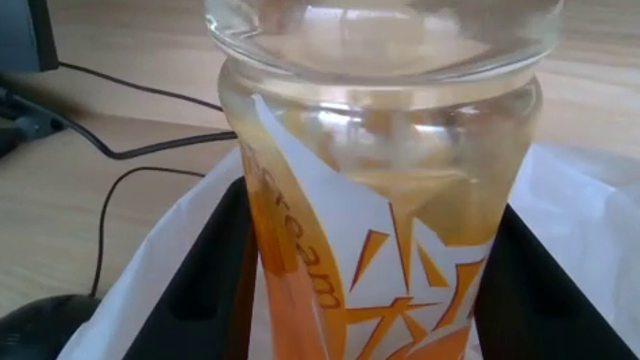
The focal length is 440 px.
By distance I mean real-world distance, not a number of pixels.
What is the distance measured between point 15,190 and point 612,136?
46.7 centimetres

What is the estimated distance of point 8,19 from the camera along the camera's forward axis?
0.261 m

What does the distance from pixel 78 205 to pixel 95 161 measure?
0.070 meters

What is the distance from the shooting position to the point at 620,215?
7.81 inches

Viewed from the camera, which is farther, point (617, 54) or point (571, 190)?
point (617, 54)

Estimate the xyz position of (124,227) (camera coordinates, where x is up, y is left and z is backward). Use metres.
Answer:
(-0.034, 0.137, -0.311)

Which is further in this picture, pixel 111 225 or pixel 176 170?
pixel 176 170

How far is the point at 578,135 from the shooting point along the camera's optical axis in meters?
0.347

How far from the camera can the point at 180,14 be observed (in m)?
0.386

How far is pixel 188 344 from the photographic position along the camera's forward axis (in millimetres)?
73

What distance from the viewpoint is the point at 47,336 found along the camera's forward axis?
0.195 metres

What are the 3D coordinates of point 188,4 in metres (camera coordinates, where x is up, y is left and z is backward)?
(0.146, 0.110, -0.380)

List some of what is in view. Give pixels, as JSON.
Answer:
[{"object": "bottle", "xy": [385, 217]}]

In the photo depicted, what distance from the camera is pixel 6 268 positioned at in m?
0.277

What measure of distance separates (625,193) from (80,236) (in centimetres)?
32.2

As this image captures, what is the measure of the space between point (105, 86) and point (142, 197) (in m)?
0.167

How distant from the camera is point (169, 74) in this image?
0.421 meters

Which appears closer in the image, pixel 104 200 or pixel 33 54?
pixel 33 54
